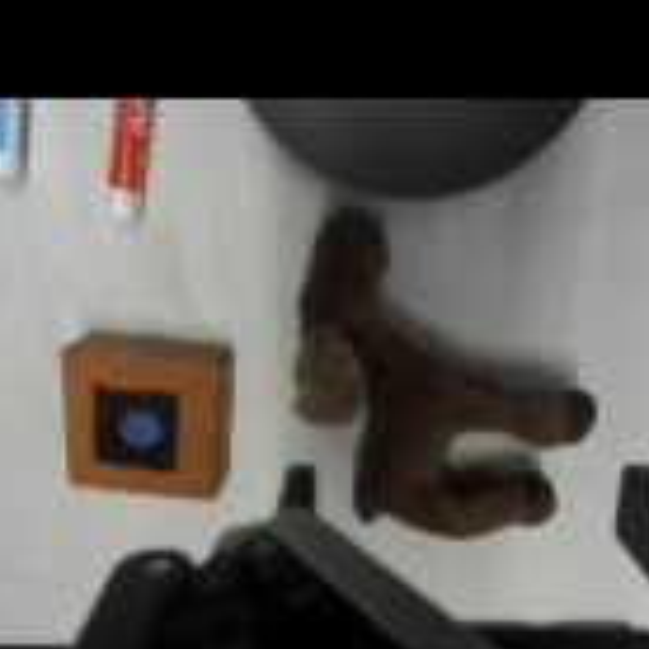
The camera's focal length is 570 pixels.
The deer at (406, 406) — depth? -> It's about 30.6 centimeters away.
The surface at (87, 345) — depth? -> It's about 33.6 centimeters away.
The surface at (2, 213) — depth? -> It's about 34.9 centimeters away.
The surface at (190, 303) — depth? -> It's about 35.4 centimeters away.
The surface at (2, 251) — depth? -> It's about 35.3 centimeters away.
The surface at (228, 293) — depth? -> It's about 35.2 centimeters away.
